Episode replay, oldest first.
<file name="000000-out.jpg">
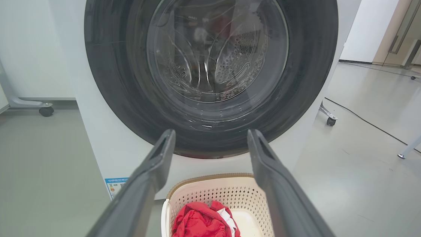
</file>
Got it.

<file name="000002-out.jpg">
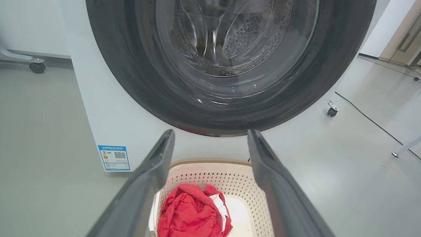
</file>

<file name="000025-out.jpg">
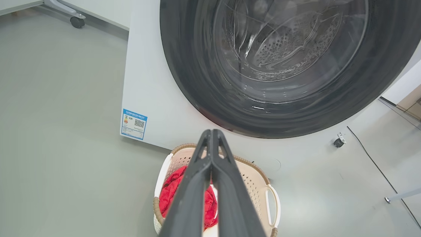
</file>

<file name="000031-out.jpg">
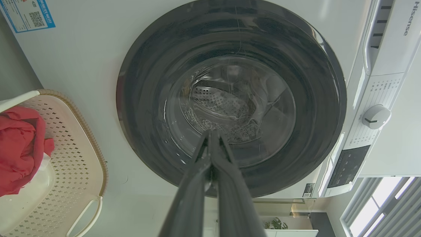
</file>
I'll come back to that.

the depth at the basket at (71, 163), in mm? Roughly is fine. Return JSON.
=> {"estimate_mm": 451}
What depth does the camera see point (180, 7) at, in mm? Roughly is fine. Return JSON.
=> {"estimate_mm": 315}
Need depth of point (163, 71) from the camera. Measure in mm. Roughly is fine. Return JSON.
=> {"estimate_mm": 367}
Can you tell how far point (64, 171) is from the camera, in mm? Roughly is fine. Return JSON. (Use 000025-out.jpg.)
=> {"estimate_mm": 461}
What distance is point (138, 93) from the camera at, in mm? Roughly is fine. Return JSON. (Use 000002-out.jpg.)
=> {"estimate_mm": 368}
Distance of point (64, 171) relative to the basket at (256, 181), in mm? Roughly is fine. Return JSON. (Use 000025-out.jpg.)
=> {"estimate_mm": 526}
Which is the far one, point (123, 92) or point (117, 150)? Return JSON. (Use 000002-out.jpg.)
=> {"estimate": "point (117, 150)"}
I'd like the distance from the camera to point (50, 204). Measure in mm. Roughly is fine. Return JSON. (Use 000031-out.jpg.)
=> {"estimate_mm": 430}
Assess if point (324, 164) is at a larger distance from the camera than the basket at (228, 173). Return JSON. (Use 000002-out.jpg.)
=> {"estimate": true}
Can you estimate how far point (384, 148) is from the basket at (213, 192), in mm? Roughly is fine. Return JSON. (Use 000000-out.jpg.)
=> {"estimate_mm": 1195}
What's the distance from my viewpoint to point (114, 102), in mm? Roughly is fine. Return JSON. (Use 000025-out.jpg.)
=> {"estimate_mm": 704}
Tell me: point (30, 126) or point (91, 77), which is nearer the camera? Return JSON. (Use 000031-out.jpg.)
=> {"estimate": "point (30, 126)"}
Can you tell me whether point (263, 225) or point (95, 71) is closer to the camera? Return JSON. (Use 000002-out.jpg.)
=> {"estimate": "point (95, 71)"}
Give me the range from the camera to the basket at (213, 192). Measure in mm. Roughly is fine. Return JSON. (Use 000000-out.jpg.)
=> {"estimate_mm": 538}
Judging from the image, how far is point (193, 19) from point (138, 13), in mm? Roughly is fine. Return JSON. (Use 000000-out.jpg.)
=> {"estimate_mm": 111}
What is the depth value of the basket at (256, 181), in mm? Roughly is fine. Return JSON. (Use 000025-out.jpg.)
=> {"estimate_mm": 536}
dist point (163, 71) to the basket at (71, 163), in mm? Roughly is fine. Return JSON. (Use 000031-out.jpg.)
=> {"estimate_mm": 343}
